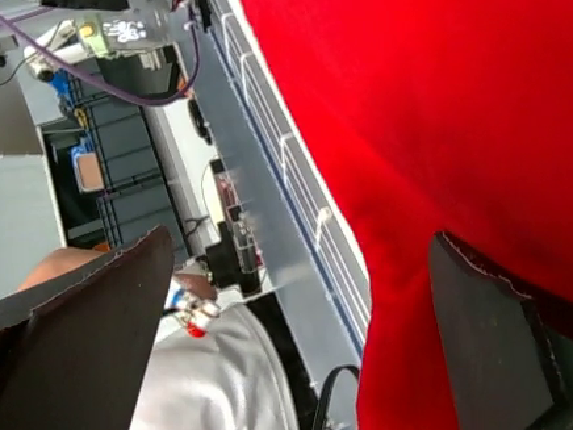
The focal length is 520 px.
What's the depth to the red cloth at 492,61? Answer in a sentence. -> The distance from the camera to the red cloth at 492,61 comes out to 112 millimeters.
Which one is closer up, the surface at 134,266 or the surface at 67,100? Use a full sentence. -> Looking at the surface at 134,266 and the surface at 67,100, what sits nearer the lens is the surface at 134,266.
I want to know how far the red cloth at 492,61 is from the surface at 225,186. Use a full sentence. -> The straight-line distance between the red cloth at 492,61 and the surface at 225,186 is 948 millimeters.
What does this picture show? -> A tilted view past two dark gripper fingers shows a large red cloth beside a grey surface, with a cluttered workspace, a black wire rack and part of a person in the background.
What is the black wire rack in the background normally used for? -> Holding or storing things
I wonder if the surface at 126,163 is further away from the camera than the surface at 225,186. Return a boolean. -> True
